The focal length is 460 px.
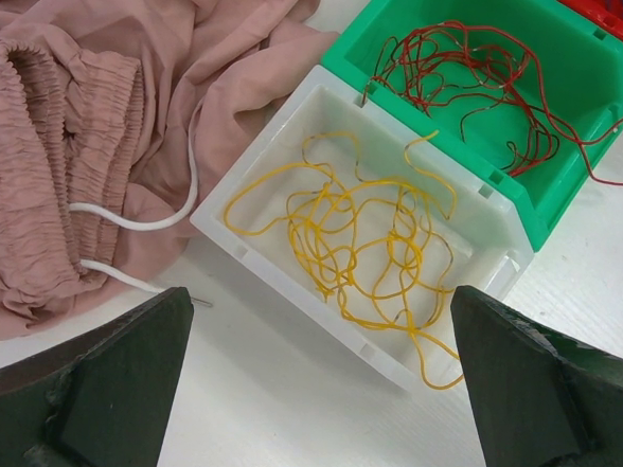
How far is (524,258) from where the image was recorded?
0.938 feet

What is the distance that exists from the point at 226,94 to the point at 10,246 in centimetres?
15.2

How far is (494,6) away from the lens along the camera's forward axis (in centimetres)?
29.9

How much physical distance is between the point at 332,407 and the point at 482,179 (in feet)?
0.594

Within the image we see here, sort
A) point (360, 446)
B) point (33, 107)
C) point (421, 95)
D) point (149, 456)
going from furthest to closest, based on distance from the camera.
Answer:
point (421, 95) > point (360, 446) > point (33, 107) > point (149, 456)

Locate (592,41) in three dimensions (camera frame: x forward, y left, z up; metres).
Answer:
(0.272, -0.171, 0.117)

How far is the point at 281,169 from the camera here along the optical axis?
292 millimetres

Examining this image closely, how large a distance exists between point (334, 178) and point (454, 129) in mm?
97

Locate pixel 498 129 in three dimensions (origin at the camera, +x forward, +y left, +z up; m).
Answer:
(0.337, -0.140, 0.077)

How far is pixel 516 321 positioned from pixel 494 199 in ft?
0.555

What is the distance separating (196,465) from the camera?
1.022 ft

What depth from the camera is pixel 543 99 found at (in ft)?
1.064

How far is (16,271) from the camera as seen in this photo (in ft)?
0.878

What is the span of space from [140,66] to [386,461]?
311mm

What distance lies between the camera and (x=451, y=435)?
12.10 inches

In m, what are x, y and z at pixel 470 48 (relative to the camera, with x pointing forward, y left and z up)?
(0.331, -0.117, 0.135)

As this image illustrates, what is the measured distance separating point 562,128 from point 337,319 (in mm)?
211

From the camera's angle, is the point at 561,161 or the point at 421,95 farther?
the point at 421,95

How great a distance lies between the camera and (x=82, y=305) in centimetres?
31.1

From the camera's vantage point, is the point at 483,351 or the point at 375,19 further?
the point at 375,19

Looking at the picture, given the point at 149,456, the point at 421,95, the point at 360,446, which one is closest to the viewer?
the point at 149,456

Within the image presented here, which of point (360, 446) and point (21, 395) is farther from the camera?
point (360, 446)

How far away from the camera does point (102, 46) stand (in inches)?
11.82
